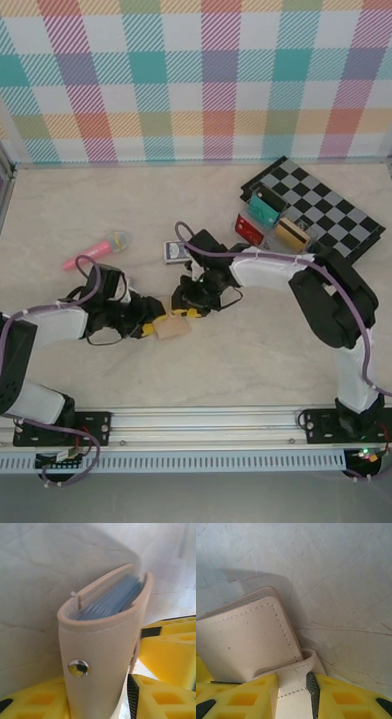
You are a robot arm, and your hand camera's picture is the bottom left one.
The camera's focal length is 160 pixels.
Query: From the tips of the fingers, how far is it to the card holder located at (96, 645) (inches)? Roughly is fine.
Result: approximately 2 inches
